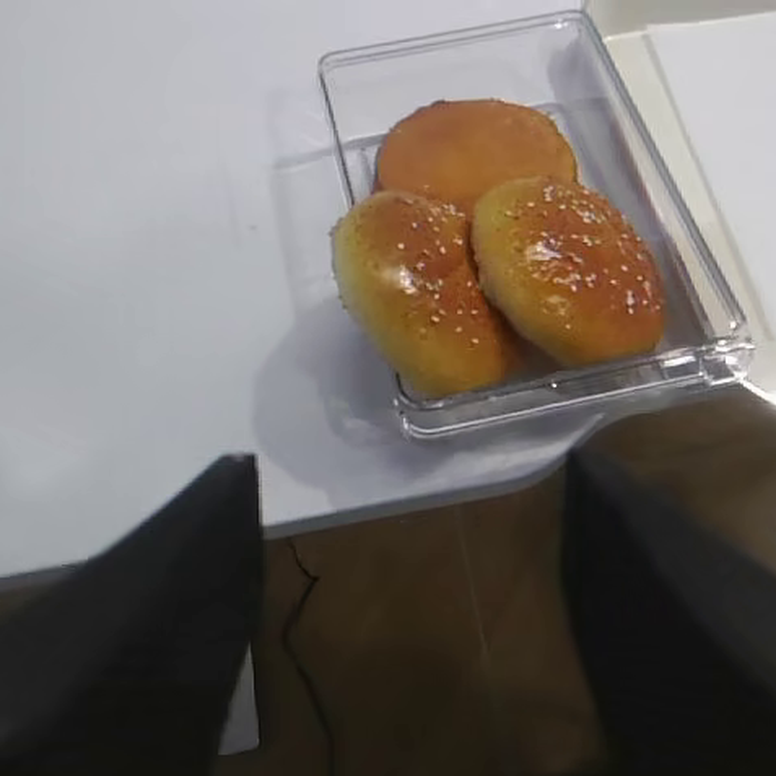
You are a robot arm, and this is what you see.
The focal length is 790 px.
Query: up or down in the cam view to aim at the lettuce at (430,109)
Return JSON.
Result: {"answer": null}
